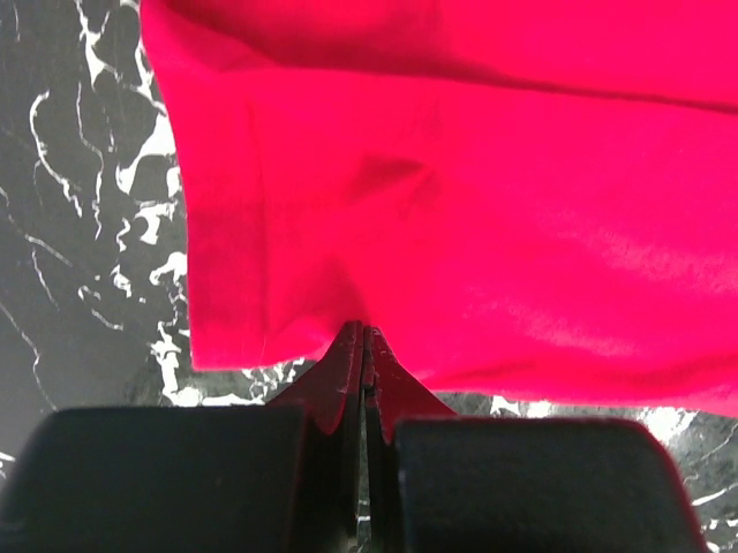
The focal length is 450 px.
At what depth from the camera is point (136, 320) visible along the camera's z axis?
180mm

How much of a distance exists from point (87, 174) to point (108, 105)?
0.03 meters

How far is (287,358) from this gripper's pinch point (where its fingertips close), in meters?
0.03

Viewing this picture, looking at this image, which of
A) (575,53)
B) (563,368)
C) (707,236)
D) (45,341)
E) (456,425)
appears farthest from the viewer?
(45,341)

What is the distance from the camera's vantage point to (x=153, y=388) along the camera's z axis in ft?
0.67

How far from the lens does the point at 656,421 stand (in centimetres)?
19.6

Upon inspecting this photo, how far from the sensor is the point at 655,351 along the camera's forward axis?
0.16 m

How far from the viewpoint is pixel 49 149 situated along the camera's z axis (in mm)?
140

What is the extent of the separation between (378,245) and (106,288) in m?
0.11

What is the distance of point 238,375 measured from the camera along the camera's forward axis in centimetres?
19.5

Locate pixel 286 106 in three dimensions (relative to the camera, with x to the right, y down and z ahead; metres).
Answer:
(-0.023, -0.048, 0.123)

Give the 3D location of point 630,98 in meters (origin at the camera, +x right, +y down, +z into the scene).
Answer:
(0.069, -0.048, 0.118)

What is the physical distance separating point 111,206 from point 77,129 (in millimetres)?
26

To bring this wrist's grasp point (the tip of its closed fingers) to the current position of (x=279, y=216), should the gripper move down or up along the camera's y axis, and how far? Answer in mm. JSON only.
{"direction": "up", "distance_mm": 40}

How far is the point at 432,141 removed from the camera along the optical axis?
126 mm

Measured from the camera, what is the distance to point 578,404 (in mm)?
170

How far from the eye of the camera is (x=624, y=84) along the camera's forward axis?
11.6cm

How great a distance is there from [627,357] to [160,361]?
0.18 m

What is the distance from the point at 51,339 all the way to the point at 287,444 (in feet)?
0.67

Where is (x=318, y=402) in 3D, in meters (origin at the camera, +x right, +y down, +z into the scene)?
(-0.010, 0.023, 0.084)

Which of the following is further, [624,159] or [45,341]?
[45,341]

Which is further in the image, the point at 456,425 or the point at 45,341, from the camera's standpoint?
the point at 45,341

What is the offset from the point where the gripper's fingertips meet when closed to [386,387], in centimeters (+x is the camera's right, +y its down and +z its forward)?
(0.5, 0.3, -5.6)

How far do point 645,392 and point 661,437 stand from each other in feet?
0.20

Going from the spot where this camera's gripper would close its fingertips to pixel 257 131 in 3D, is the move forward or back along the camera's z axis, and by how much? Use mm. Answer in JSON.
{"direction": "back", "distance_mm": 20}

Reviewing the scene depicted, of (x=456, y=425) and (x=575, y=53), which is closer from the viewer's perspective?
(x=456, y=425)

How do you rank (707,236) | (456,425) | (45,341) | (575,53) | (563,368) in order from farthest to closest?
1. (45,341)
2. (563,368)
3. (707,236)
4. (575,53)
5. (456,425)
